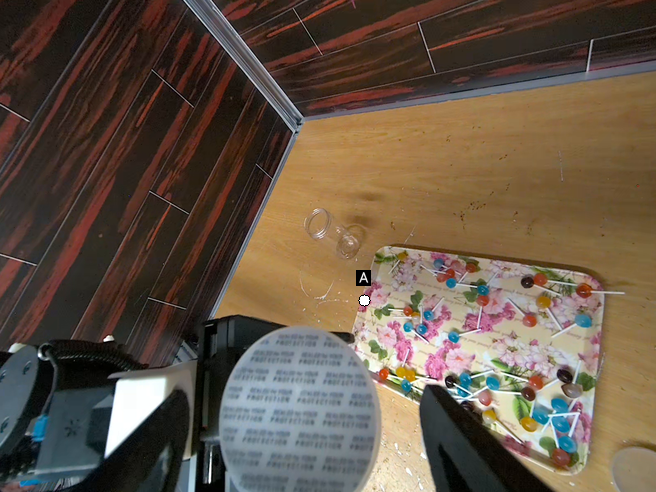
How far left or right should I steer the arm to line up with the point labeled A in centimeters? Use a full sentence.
The off-center distance of the point labeled A from the gripper centerline is 11.4 cm to the right.

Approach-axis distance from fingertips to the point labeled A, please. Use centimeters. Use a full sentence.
The forward distance from the fingertips along the gripper's pointing direction to the point labeled A is 34.5 cm.

